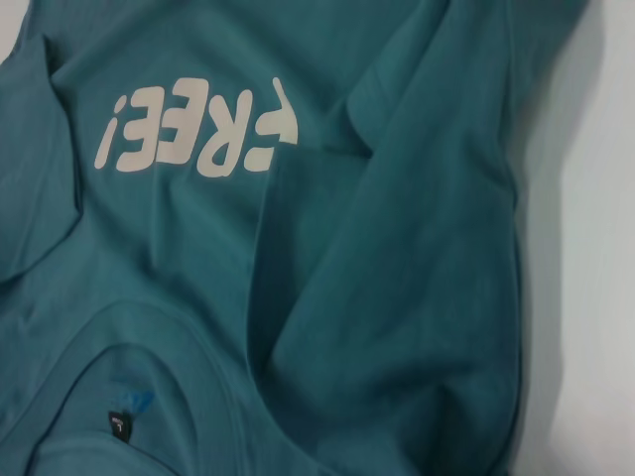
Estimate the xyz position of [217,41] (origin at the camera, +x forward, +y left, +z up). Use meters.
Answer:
(0.352, 0.061, 0.117)

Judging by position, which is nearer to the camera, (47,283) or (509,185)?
(509,185)

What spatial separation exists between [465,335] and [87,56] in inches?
13.69

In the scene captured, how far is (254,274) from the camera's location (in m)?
0.25

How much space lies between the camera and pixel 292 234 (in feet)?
0.84

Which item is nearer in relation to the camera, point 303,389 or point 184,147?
point 303,389

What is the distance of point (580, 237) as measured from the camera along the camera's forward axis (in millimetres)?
208

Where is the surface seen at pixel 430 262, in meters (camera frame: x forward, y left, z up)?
(0.217, -0.039, -0.008)

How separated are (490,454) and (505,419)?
0.01 m

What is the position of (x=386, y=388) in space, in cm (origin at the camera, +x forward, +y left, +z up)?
(21.6, -2.3, -5.3)

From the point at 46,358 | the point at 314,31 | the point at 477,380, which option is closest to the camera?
the point at 477,380

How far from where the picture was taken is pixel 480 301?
0.689ft

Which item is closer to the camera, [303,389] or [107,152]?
[303,389]

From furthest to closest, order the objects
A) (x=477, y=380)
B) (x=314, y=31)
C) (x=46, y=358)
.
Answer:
(x=46, y=358)
(x=314, y=31)
(x=477, y=380)

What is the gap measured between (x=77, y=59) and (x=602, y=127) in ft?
1.19

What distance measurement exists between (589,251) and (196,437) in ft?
0.63

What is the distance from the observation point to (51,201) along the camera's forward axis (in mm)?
416

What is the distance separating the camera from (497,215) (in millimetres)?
213

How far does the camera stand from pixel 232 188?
0.31 meters

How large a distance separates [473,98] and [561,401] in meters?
0.11

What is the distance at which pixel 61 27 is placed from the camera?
479mm

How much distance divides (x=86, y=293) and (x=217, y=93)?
0.471ft

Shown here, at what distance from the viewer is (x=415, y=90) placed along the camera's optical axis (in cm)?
22.9
